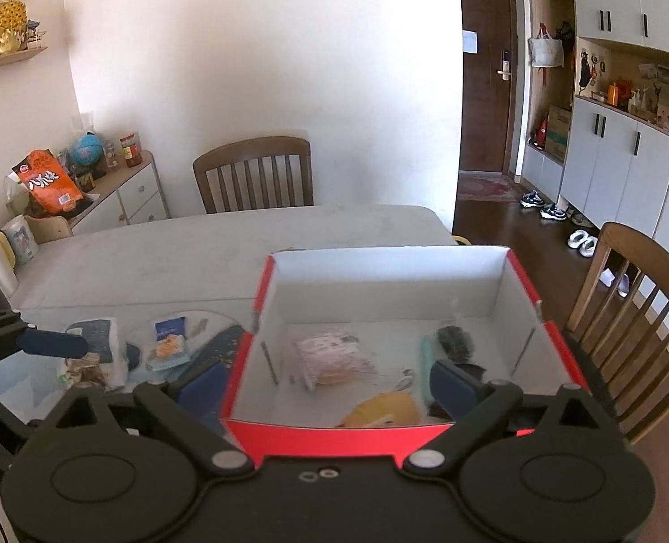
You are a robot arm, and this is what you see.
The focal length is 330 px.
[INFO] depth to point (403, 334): 39.6 cm.
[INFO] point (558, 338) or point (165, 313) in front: Point (558, 338).
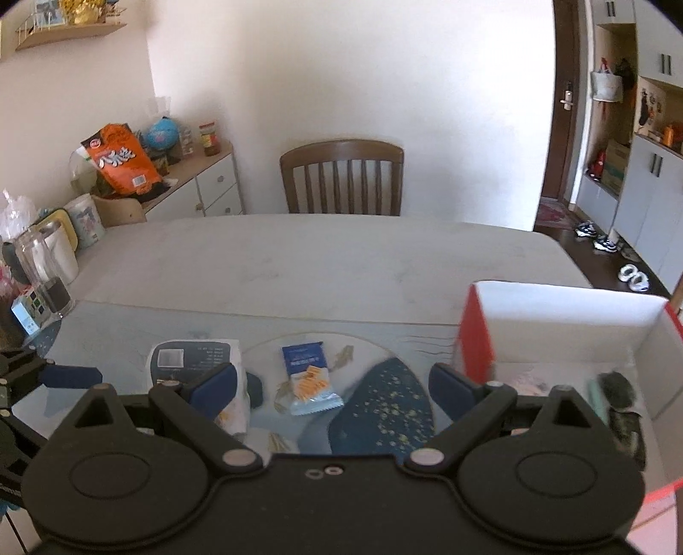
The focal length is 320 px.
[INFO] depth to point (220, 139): 115.1 cm.
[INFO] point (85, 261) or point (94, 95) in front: Point (85, 261).
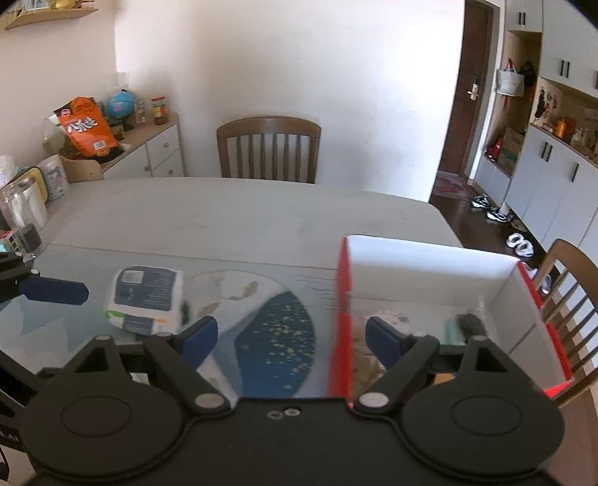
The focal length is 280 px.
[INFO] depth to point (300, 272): 43.8 cm.
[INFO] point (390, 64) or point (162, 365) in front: Point (162, 365).
